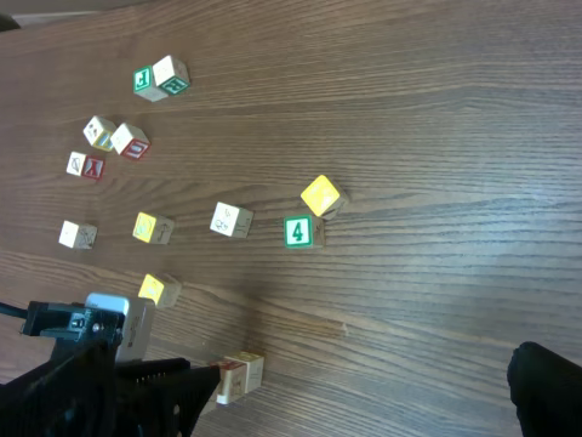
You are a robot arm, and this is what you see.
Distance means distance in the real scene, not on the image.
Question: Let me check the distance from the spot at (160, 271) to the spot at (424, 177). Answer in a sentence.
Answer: The straight-line distance between the spot at (160, 271) and the spot at (424, 177) is 13.0 in.

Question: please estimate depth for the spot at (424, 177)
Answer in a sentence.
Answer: The spot at (424, 177) has a depth from the camera of 14.0 in.

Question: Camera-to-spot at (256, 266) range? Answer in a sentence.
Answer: The spot at (256, 266) sits 16.9 in from the camera.

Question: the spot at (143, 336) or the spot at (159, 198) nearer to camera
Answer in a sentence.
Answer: Comparing how far the spot at (143, 336) and the spot at (159, 198) are from the camera, the nearer is the spot at (143, 336).

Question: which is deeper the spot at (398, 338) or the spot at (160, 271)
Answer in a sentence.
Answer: Seen from the camera, of the spot at (398, 338) and the spot at (160, 271) the further one is the spot at (160, 271).

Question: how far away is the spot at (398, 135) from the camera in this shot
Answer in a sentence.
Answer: The spot at (398, 135) sits 14.7 in from the camera.

